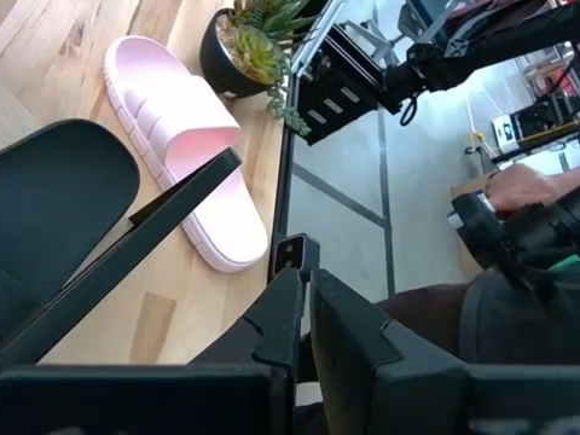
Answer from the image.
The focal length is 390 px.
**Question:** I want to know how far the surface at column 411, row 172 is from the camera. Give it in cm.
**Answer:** I'd estimate 282.9cm.

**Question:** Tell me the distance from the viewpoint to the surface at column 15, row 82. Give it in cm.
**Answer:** I'd say 31.0cm.

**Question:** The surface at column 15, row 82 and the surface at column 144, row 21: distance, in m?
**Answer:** Close to 0.181m.

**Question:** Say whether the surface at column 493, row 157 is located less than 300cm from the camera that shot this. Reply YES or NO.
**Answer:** NO

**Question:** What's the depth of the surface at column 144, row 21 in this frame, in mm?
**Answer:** 438mm from the camera.

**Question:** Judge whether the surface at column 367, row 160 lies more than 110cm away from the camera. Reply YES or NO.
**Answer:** YES

